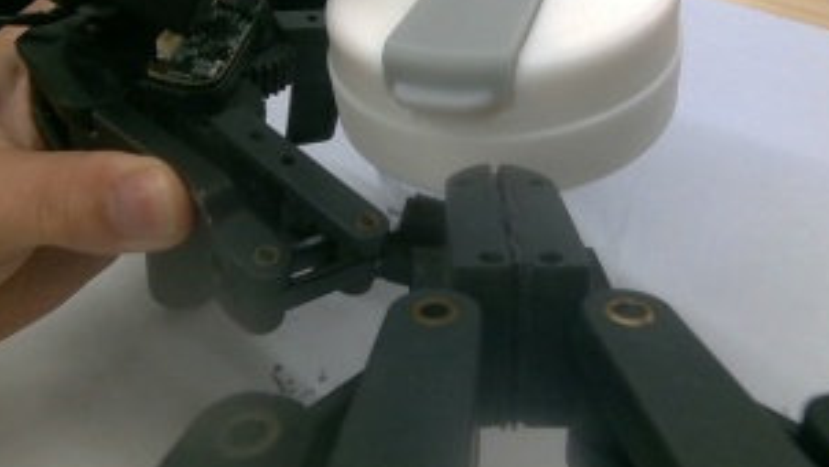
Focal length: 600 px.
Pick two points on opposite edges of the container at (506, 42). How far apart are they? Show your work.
Real size ≈ 7.1 cm
Opposite edges: (331, 57), (679, 44)
Size in pixels = √((679 − 331)² + (57 − 44)²) = 348 px
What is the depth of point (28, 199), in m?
0.116
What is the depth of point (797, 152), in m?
0.244
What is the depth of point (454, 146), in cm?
9.8
